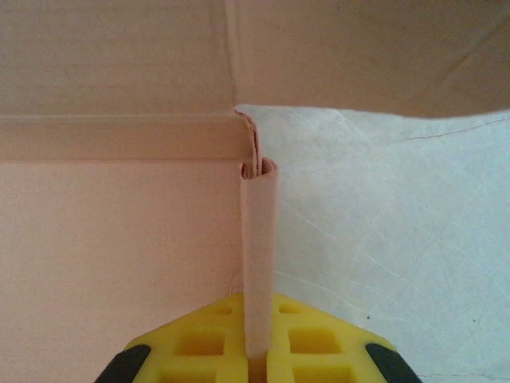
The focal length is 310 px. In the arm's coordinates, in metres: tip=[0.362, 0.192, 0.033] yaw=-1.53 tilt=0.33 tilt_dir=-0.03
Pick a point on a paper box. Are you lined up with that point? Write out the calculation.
Paper box: at (120, 240)
Going straight down, the gripper lands at: (254, 286)
Gap right in the picture ≈ -0.046 m
Gap up in the picture ≈ 0.017 m
Picture right, in the arm's axes = (cos(yaw), sin(yaw)) = (cos(-1.53), sin(-1.53)) = (0.041, -0.999)
Picture up, in the arm's axes = (-sin(yaw), cos(yaw)) = (0.999, 0.041)
Move = gap right * picture right + gap up * picture up = -0.046 * (0.041, -0.999) + 0.017 * (0.999, 0.041) = (0.015, 0.047) m
New position = tip + move = (0.362, 0.192) + (0.015, 0.047) = (0.377, 0.239) m
Distance to move = sqrt(0.015^2 + 0.047^2) = 0.049 m
Lined up (within 0.02 m)? 0.049 >= 0.02, so no
